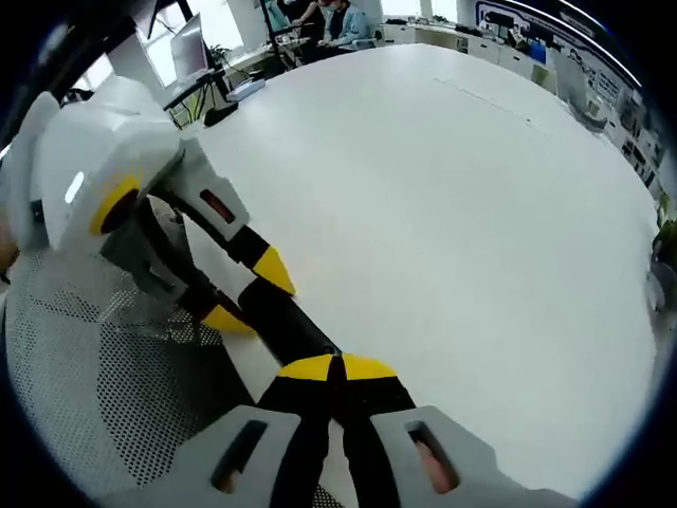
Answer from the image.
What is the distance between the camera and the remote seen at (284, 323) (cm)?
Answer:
16.3 centimetres
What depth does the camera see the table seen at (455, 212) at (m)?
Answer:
0.190 metres
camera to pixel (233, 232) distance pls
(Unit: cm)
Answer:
12.8 centimetres
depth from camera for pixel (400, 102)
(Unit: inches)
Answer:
12.1 inches
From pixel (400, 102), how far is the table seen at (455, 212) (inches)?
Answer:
9.8 inches
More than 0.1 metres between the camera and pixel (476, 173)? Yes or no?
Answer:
Yes
